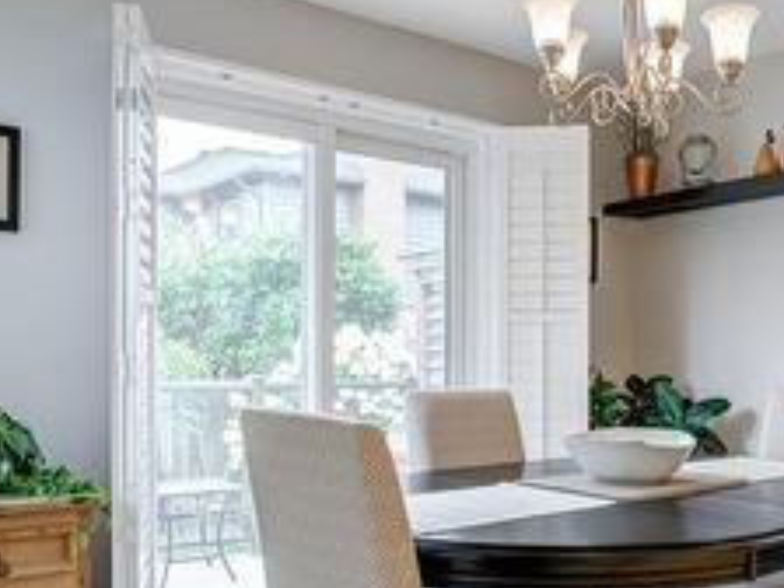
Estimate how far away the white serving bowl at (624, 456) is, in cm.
214.1
